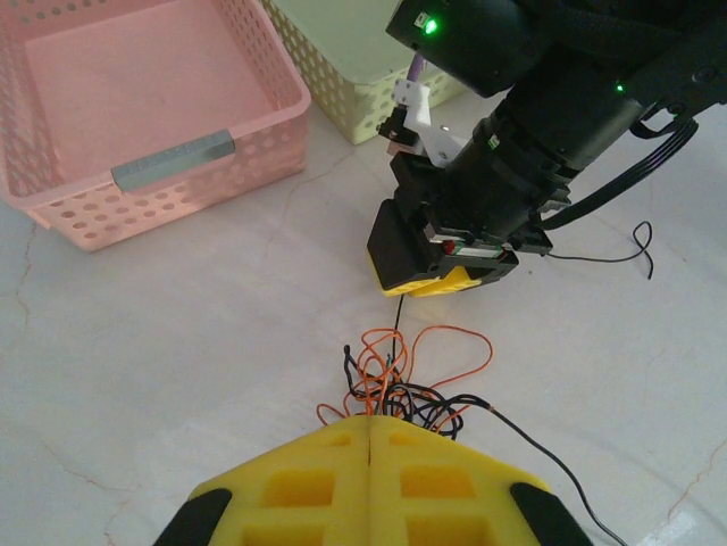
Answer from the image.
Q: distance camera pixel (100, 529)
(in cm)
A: 27.2
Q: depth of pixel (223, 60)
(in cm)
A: 44.0
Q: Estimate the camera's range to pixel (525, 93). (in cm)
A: 20.6
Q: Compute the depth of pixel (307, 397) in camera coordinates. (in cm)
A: 31.0
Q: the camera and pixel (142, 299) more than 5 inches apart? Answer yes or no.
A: yes
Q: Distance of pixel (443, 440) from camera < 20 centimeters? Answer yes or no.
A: yes
